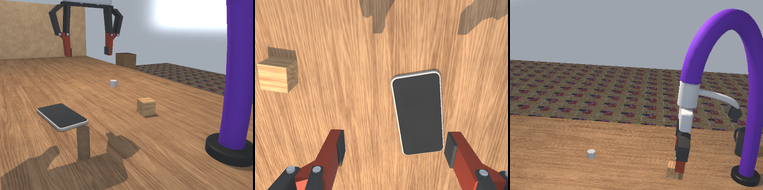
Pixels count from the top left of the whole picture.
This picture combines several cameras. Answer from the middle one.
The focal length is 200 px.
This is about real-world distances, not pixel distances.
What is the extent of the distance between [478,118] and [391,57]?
185mm

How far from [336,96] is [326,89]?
20 mm

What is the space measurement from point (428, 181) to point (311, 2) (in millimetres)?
387

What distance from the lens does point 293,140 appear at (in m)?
0.372

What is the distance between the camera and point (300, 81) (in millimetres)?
319

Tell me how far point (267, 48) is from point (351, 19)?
0.135 metres

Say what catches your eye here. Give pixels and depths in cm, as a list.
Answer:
- block [278,74]: 27.3 cm
- phone [419,111]: 33.1 cm

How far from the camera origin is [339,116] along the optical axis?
34.7 centimetres

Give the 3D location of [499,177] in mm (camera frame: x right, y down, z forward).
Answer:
(68, 47, 116)

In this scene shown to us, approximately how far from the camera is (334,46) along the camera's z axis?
294 millimetres

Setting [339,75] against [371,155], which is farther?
[371,155]

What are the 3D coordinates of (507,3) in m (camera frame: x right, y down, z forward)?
(0.167, -0.121, 0.265)

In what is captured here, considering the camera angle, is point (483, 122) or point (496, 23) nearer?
point (496, 23)

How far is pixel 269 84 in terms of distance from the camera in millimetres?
280

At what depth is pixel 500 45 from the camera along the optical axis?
0.289 metres

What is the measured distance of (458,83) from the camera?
0.317 m

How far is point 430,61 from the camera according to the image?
0.302 m

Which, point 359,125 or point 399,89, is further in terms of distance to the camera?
point 359,125
